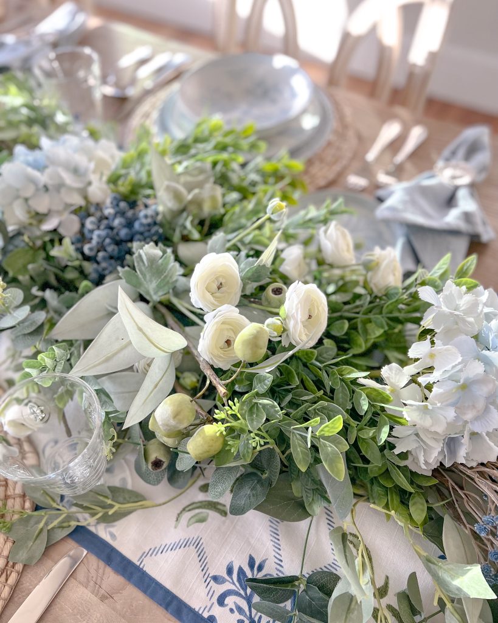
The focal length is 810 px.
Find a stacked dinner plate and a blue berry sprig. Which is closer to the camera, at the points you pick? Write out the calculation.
Stacked dinner plate: pixel (253, 102), depth ≈ 126.5 cm
Blue berry sprig: pixel (114, 232), depth ≈ 93.6 cm
Compare the depths: 93.6 < 126.5
Closer: blue berry sprig
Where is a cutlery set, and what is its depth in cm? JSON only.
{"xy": [379, 148], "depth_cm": 123.4}
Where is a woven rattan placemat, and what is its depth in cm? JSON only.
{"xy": [314, 166], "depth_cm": 120.3}
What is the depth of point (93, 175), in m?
0.98
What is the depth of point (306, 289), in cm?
80.2
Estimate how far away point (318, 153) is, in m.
1.22
